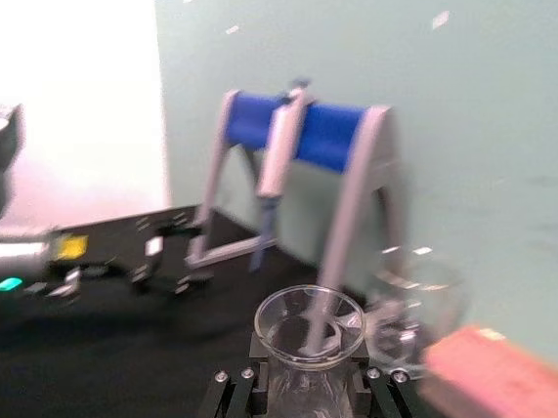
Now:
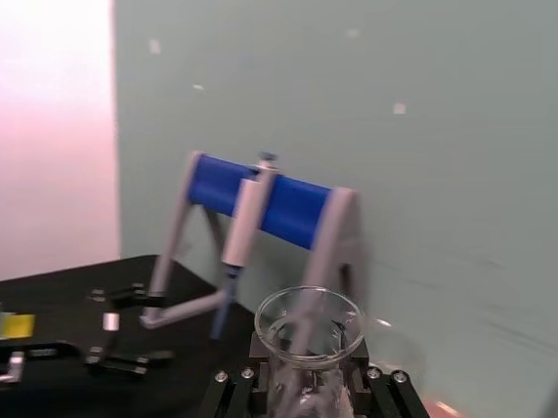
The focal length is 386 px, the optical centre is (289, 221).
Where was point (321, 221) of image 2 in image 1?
[354, 143]
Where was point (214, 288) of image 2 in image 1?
[253, 233]
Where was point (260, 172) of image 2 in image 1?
[292, 99]
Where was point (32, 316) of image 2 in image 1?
[85, 237]
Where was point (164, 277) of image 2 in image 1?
[206, 216]
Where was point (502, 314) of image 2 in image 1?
[552, 236]
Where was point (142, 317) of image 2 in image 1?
[186, 258]
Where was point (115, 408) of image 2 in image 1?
[162, 329]
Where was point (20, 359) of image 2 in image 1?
[76, 274]
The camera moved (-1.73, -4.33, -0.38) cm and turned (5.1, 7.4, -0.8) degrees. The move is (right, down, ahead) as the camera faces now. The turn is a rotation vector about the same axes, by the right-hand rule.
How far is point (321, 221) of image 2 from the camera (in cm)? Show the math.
Match in image 1: (354, 143)
Lens distortion: small
Without the rotation = (354, 143) rotated by (-5.1, -7.4, 0.8) degrees = (304, 180)
Parallax in y = 180 − 221 = -41 px
Pixels from centre = 180 − 221 = -41 px
Depth = (focal length × move down − pixels from centre × move ahead) ÷ parallax = (386 × (-4.33) − (-41) × (-0.38)) ÷ (-41) = (-1671.38 − 15.58) ÷ (-41) = -1686.96 ÷ (-41) = 41.1 cm
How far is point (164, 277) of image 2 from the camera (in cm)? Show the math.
Match in image 1: (206, 216)
Lens distortion: small
Without the rotation = (206, 216) rotated by (-5.1, -7.4, 0.8) degrees = (152, 249)
Parallax in y = 249 − 277 = -28 px
Pixels from centre = 249 − 221 = 28 px
Depth = (focal length × move down − pixels from centre × move ahead) ÷ parallax = (386 × (-4.33) − 28 × (-0.38)) ÷ (-28) = (-1671.38 − (-10.64)) ÷ (-28) = -1660.74 ÷ (-28) = 59.3 cm
